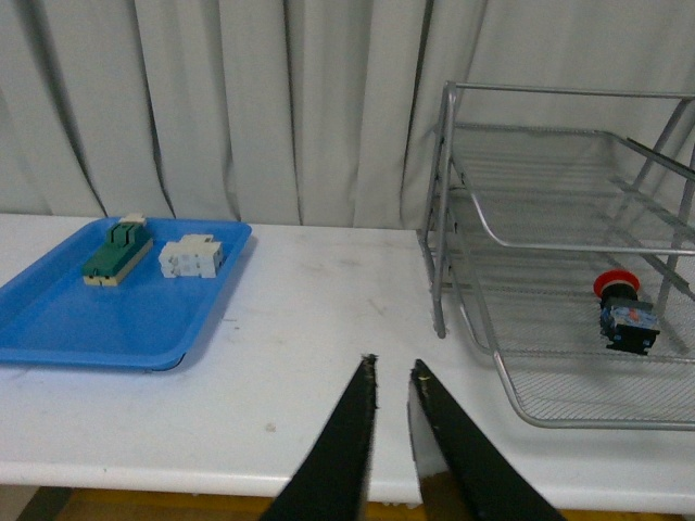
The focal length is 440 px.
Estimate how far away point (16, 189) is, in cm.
74.2
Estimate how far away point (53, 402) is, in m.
0.410
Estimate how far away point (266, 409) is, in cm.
41.0
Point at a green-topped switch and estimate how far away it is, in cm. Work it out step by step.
Pixel: (118, 250)
Opposite edges: (90, 285), (143, 223)
Size in the image = √((143 − 90)² + (285 − 223)²) = 82 px
Actual size ≈ 12.1 cm
Distance = focal length × actual size ÷ size in the image = 440 × 12.1 ÷ 82 = 64.9 cm
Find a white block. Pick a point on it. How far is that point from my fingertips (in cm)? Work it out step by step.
Where the fingertips would meet: at (385, 358), depth ≈ 10.2 cm
White block: at (191, 256), depth ≈ 59.2 cm
Ahead = object depth − fingertip depth = 59.2 − 10.2 = 49.0 cm
Right of the fingertips ≈ -22.2 cm
Down from the fingertips ≈ -3.5 cm
Total distance = √(ahead² + right² + down²) = √(49.0² + (-22.2)² + (-3.5)²) = 53.9 cm
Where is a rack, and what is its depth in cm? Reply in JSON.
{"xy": [440, 218], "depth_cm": 51.9}
